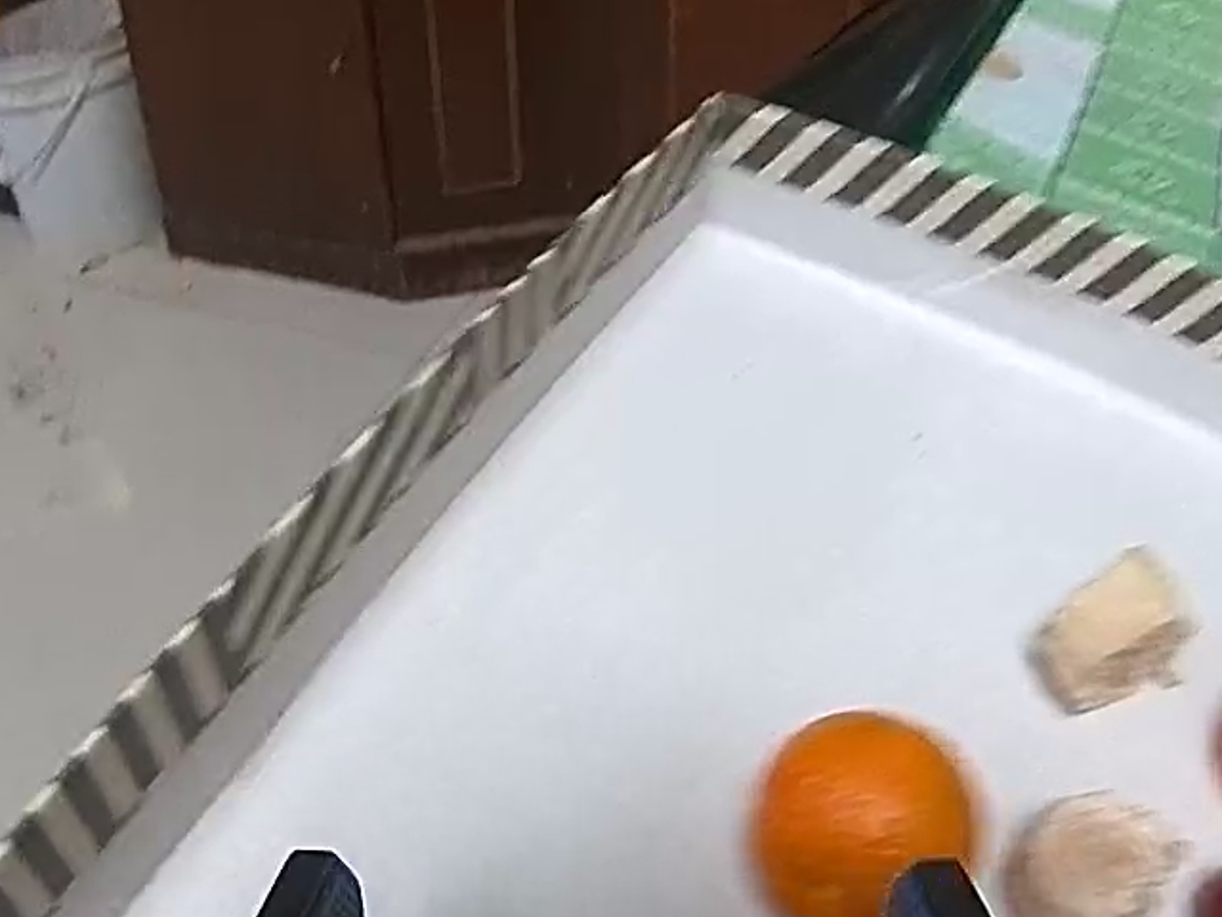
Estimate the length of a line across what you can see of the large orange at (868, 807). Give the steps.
Real span ≈ 3.4 cm
Endpoints: (763, 903), (942, 741)
Span in the image = sqrt((942 - 763)^2 + (903 - 741)^2) = 241 px
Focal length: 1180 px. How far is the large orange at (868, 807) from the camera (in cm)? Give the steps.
Distance = focal length * real span / span in the image = 1180 * 3.4 / 241 = 16.6 cm
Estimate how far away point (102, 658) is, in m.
1.168
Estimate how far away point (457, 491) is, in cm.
22.0
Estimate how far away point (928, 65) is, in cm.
38.7
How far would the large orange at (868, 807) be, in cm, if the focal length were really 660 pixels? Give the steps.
Distance = focal length * real span / span in the image = 660 * 3.4 / 241 = 9.3 cm
